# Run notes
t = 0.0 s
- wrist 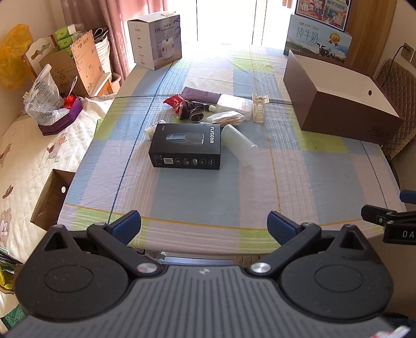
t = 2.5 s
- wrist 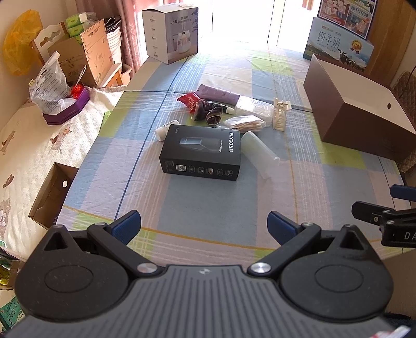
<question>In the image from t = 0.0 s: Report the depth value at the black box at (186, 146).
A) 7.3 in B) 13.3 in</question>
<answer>B</answer>
